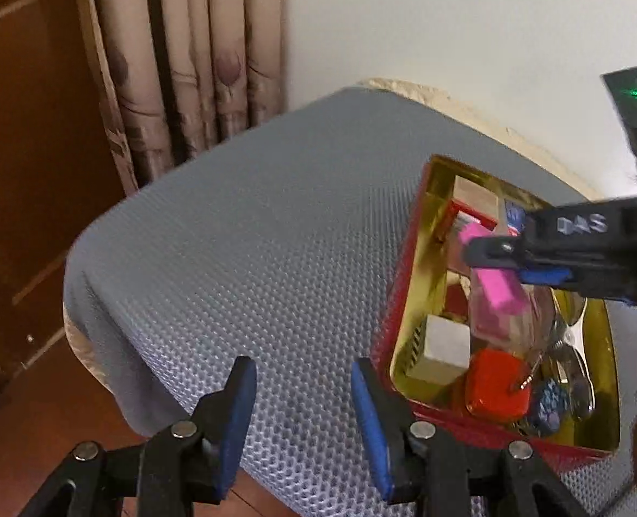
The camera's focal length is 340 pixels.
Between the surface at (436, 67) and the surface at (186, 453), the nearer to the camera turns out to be the surface at (186, 453).
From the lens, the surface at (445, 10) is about 16.3 inches away.
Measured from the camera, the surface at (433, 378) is 7.0 inches away.
